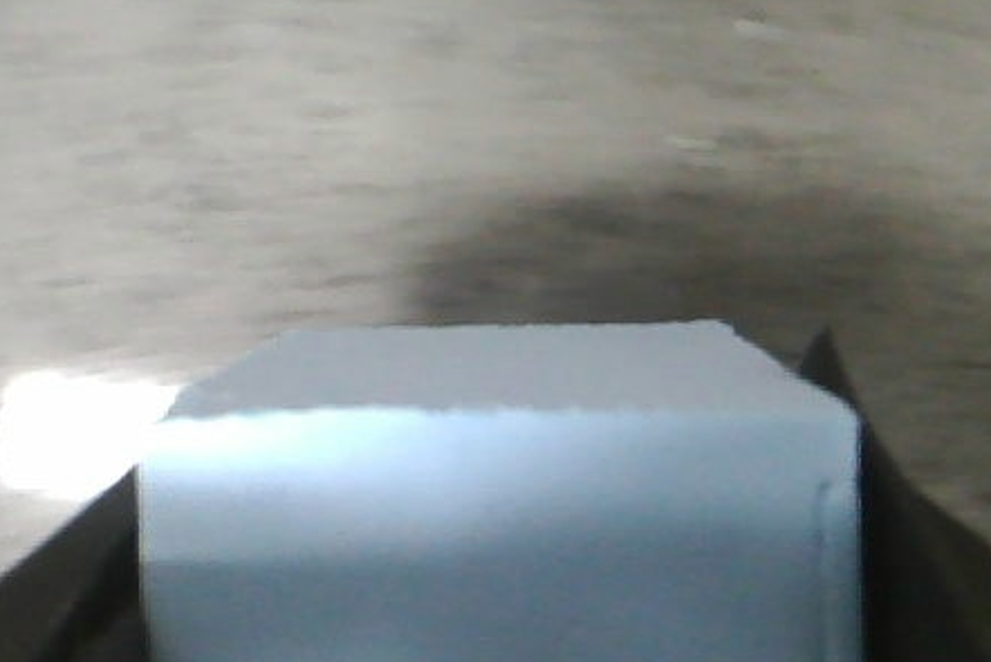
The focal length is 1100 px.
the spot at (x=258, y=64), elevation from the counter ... 0.000 m
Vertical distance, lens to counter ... 0.178 m
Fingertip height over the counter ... 0.061 m
